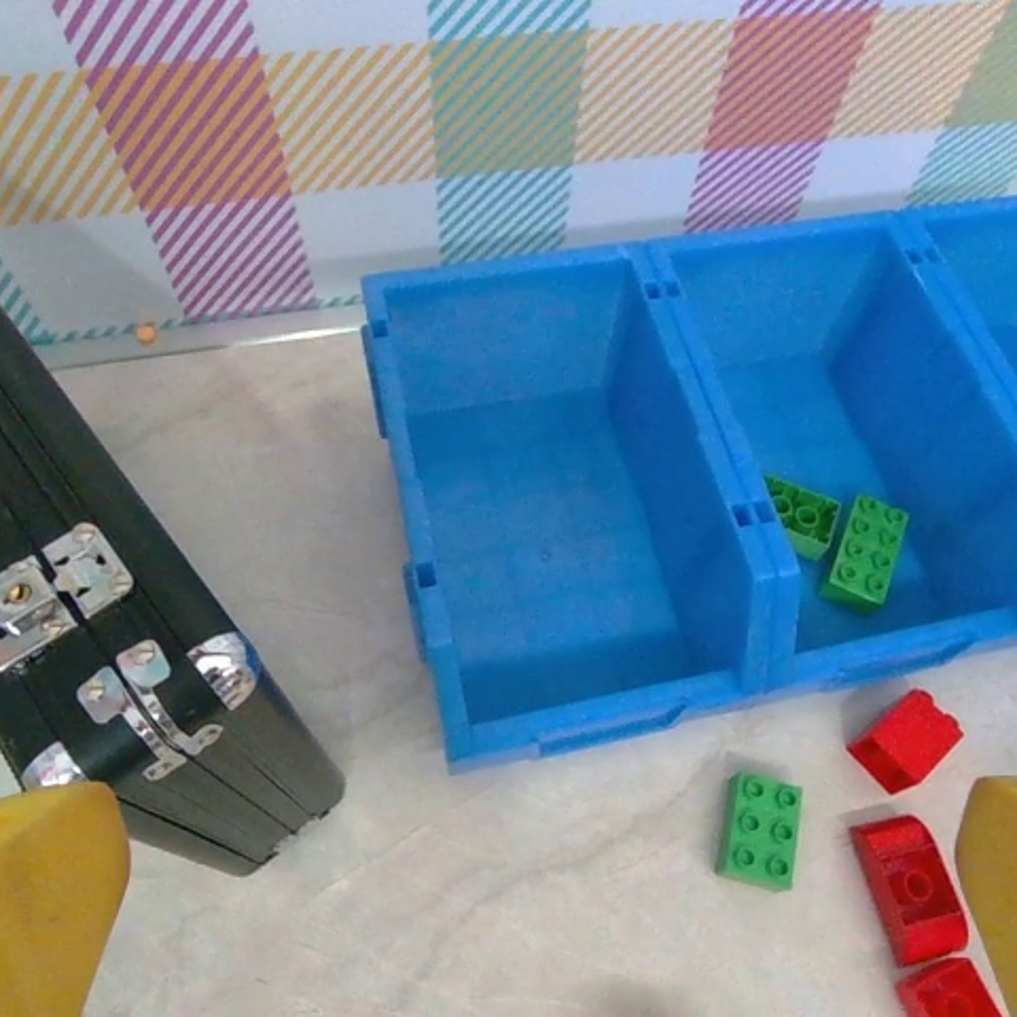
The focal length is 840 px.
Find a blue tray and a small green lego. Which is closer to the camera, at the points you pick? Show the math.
Blue tray: at (590, 412), depth: about 52.4 cm
Small green lego: at (759, 835), depth: about 39.5 cm
Depths: 39.5 < 52.4
Closer: small green lego
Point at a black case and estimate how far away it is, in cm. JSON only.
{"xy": [143, 662], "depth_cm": 22.0}
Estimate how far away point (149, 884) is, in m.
0.386
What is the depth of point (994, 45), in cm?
51.8
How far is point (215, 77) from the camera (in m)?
0.428
